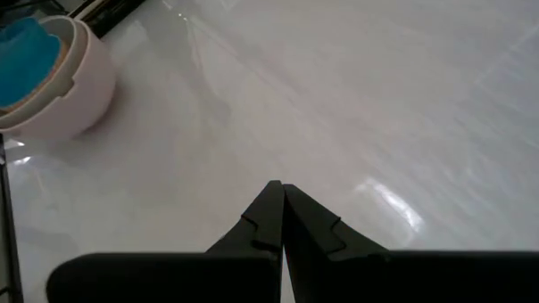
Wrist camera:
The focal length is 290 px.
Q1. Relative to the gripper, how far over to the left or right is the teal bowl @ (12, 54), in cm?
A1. Left 30.6 cm.

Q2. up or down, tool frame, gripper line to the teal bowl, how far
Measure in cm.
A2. Up 3.5 cm.

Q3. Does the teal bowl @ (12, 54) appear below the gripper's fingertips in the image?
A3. No.

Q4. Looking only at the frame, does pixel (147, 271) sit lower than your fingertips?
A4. Yes.

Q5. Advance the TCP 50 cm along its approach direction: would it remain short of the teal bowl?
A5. No.

